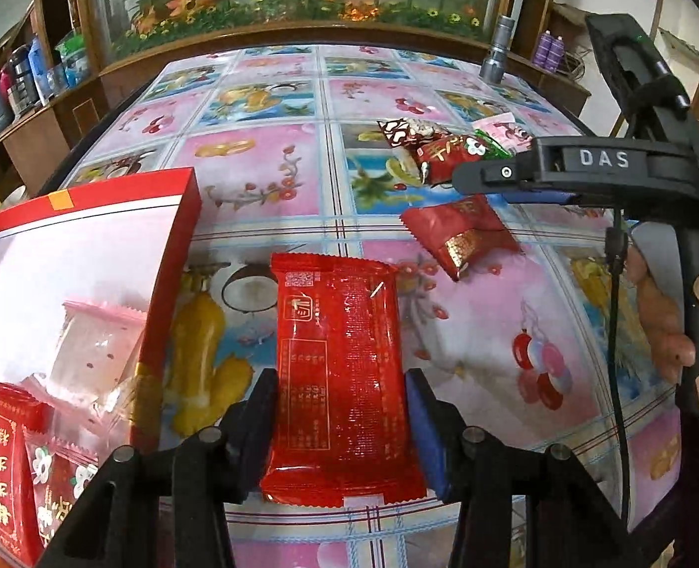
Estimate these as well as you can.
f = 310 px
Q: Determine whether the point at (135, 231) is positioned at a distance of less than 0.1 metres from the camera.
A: Nope
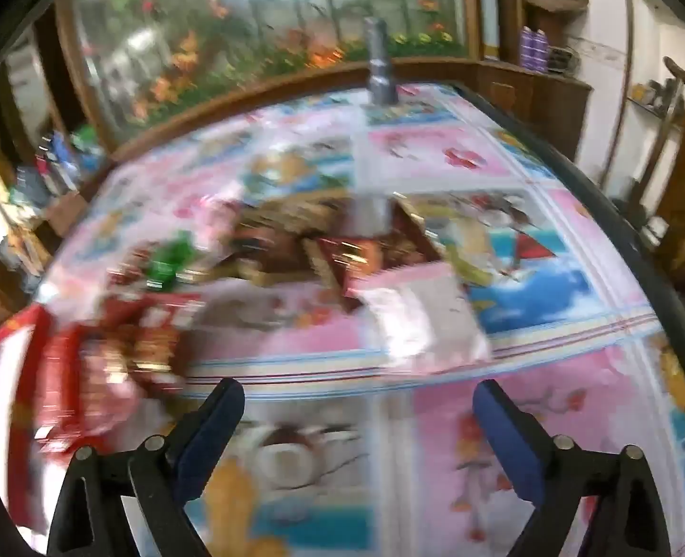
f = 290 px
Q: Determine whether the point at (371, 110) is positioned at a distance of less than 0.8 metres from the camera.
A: Yep
